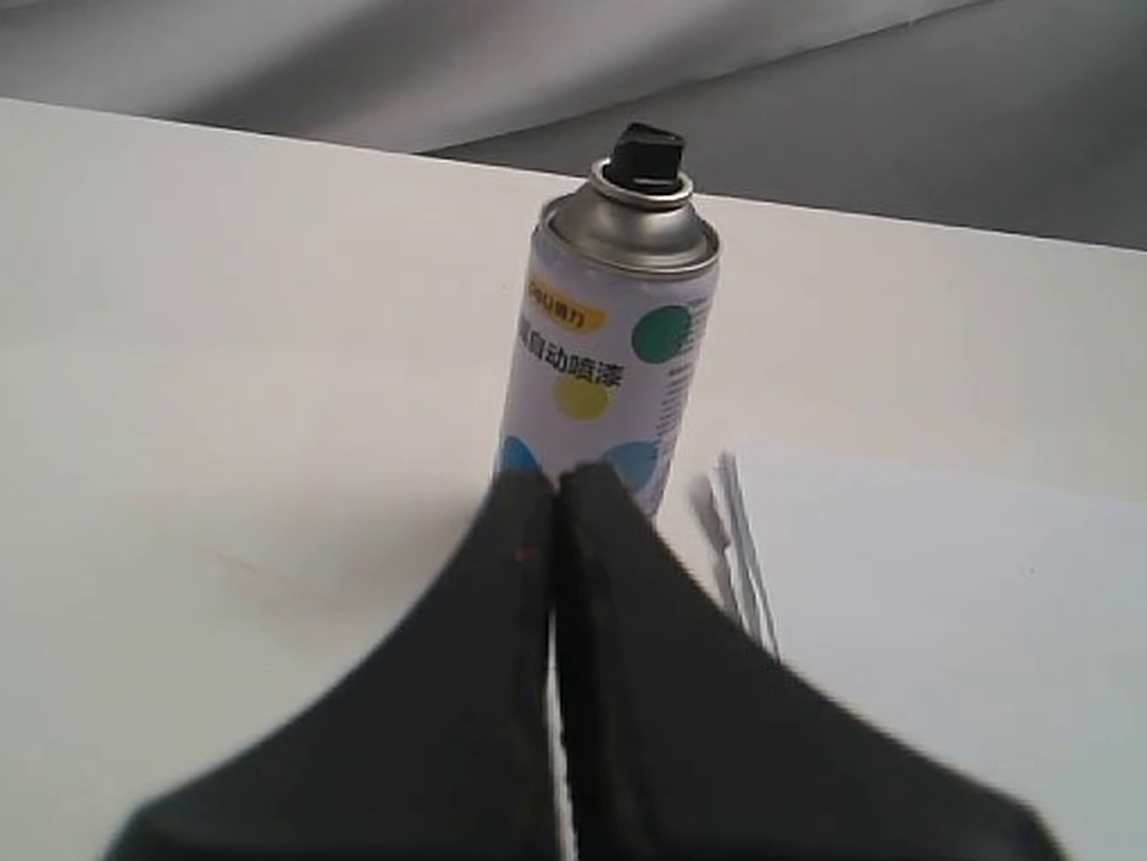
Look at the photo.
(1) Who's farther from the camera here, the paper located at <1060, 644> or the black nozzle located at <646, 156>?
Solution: the paper
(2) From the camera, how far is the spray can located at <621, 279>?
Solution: 32.4 cm
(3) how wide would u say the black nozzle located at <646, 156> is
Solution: 2.0 cm
